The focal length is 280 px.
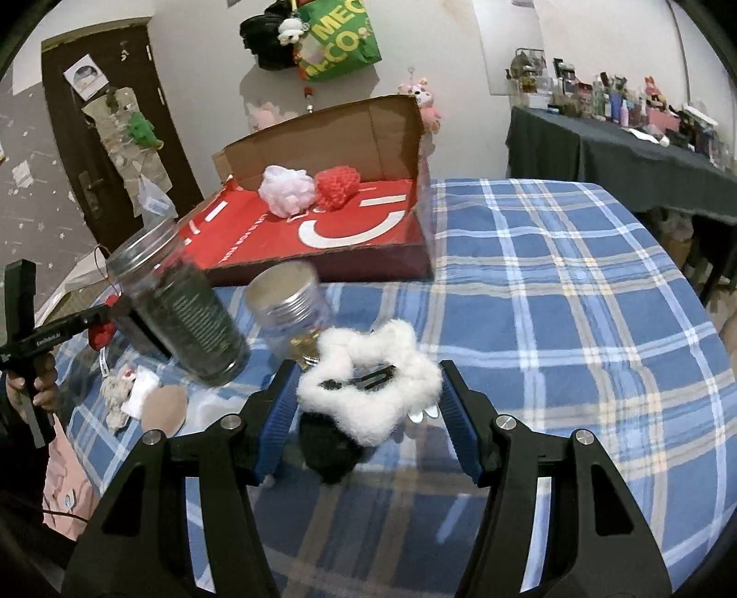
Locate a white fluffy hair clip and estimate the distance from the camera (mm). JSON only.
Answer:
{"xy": [369, 390], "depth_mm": 115}

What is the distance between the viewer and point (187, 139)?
1.331 metres

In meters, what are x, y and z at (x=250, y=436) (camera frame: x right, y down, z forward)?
(-0.034, 0.042, 0.071)

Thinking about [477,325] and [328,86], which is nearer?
[477,325]

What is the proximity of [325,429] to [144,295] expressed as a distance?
136mm

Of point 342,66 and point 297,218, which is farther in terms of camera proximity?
point 342,66

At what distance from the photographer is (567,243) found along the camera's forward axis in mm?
228

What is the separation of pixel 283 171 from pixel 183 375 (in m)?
0.309

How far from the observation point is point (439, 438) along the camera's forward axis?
5.28 inches

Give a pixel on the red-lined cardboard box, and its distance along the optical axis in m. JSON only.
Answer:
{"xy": [369, 124], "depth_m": 0.378}

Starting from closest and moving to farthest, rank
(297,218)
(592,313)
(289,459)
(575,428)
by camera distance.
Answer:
(575,428)
(289,459)
(592,313)
(297,218)

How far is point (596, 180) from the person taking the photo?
1.619ft

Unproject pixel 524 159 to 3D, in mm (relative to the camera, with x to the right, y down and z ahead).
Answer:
(633, -535, 920)

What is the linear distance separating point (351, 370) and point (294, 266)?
2.58 inches

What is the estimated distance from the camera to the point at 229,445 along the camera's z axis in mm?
64

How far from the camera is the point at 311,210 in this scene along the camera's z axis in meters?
0.407

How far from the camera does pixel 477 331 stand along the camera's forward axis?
183 millimetres

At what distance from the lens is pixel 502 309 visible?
191 mm
